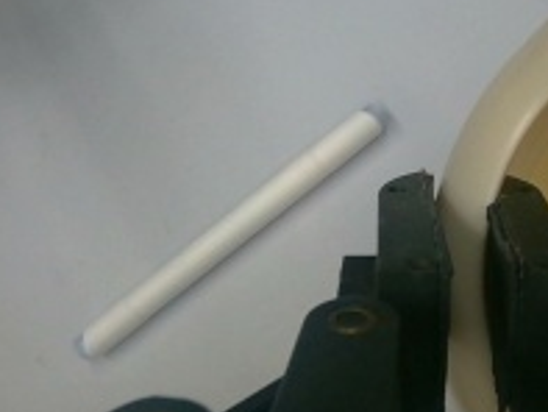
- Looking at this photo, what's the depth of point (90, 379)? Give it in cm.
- That's 25.5 centimeters.
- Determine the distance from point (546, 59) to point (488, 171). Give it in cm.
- roughly 2.1 centimeters
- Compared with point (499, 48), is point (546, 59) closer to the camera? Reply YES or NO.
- YES
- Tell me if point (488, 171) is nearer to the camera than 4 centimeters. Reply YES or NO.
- NO
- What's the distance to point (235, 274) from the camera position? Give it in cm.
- Roughly 23.8 centimeters.
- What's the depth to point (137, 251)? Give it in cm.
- The depth is 25.8 centimeters.
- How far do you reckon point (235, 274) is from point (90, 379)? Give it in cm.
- About 7.2 centimeters, straight-line.
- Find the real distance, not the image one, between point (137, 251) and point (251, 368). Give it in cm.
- It comes to 6.9 centimeters.
